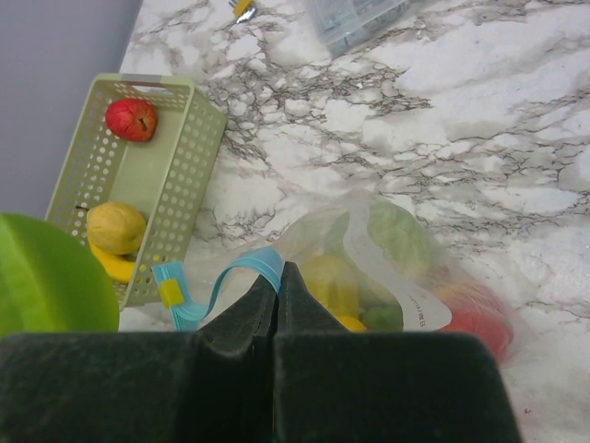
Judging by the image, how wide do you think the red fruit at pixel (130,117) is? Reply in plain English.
Just about 70 millimetres.

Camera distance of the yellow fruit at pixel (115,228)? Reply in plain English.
Roughly 478 millimetres from the viewpoint.

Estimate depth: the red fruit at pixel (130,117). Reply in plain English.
It's 515 millimetres away.

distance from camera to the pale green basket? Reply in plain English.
The depth is 552 millimetres.

